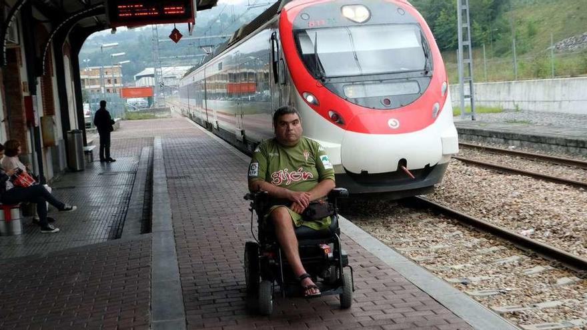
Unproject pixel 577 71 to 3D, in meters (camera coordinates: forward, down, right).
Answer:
(30.25, -3.84, 11.63)

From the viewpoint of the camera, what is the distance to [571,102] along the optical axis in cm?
2630

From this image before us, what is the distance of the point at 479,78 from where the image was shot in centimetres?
3875

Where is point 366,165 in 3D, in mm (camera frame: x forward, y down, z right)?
(9031, 0, 891)

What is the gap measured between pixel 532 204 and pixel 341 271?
586cm

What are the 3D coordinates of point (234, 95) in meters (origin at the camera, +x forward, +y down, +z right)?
(18.45, -1.75, -1.47)

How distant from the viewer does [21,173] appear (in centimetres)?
955

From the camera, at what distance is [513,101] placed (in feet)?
102

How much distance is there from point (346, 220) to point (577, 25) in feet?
126

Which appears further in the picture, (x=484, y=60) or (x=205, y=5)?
(x=484, y=60)

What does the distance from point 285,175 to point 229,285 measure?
1.21 m

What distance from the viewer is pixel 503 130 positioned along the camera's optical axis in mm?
19859

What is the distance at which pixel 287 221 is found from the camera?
4980mm

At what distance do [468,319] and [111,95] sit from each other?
4398cm

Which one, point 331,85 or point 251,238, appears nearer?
point 251,238

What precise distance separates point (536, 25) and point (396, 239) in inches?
1631

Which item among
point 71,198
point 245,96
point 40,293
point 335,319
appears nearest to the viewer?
point 335,319

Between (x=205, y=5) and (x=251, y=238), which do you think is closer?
(x=251, y=238)

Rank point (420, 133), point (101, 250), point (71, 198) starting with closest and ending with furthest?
1. point (101, 250)
2. point (420, 133)
3. point (71, 198)

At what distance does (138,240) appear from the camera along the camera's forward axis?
7953 millimetres

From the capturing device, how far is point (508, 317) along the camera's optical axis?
5.67m

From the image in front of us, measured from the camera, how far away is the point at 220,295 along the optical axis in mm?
5711

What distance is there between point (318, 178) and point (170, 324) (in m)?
1.47
